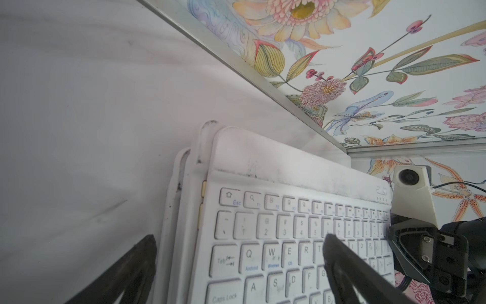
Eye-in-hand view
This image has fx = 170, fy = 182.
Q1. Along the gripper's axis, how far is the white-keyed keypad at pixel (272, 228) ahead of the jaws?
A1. 1 inch

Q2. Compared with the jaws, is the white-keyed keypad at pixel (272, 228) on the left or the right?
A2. right

